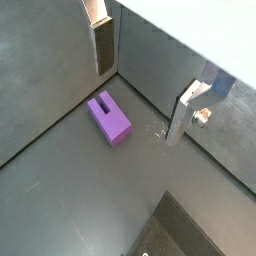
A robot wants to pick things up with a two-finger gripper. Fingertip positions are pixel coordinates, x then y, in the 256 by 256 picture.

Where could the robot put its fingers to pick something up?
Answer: [[95, 129], [121, 109]]

